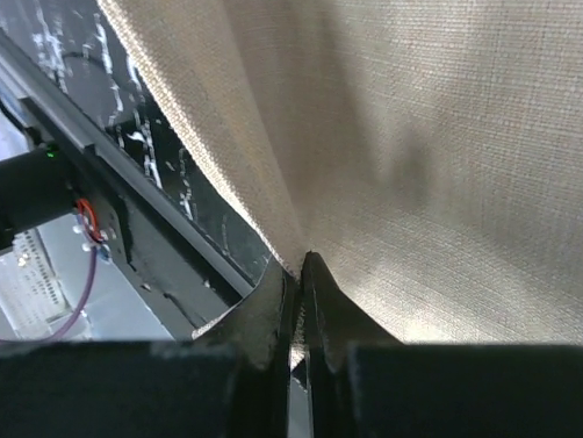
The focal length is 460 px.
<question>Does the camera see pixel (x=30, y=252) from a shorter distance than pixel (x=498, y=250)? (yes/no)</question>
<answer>No.</answer>
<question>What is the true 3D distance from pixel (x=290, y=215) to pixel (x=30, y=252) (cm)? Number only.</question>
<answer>82.7</answer>
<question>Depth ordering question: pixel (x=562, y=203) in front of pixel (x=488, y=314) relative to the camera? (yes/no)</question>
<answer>Yes.</answer>
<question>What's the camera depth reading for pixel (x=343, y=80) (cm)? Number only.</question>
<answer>13.6</answer>
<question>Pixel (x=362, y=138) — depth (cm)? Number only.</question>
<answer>14.0</answer>
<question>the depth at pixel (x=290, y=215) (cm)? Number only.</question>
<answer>13.6</answer>
